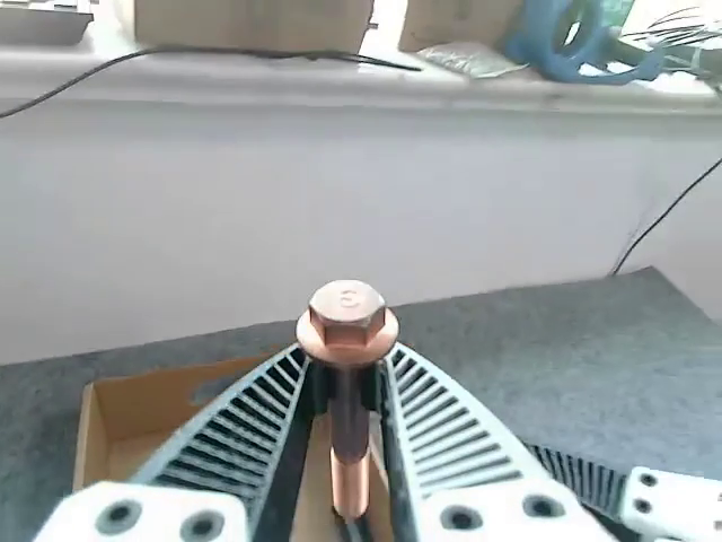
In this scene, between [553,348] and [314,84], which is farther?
[553,348]

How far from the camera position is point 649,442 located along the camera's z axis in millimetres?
463

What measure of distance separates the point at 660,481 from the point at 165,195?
0.38 meters

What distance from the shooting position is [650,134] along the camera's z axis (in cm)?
55.7

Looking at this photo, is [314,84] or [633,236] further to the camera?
[633,236]

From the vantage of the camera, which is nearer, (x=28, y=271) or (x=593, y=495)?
(x=593, y=495)

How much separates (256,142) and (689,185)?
1.767 ft

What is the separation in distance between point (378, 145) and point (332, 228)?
90mm

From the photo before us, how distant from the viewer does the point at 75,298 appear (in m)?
0.44

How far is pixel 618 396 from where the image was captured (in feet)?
1.66

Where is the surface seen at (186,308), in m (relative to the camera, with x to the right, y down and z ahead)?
(-0.165, 0.037, 0.482)

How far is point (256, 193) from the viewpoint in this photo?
0.43 meters

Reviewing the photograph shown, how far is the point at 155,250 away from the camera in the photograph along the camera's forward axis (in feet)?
1.43

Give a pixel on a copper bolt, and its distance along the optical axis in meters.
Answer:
(346, 388), 0.108 meters

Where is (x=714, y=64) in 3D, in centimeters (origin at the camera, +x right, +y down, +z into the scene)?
(39.0, -22.6, 55.9)

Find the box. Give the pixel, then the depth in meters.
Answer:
[124,412], 0.392 meters

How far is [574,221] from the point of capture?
1.963ft

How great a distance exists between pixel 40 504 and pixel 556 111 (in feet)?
1.76

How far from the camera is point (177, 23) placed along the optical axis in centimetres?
31.1
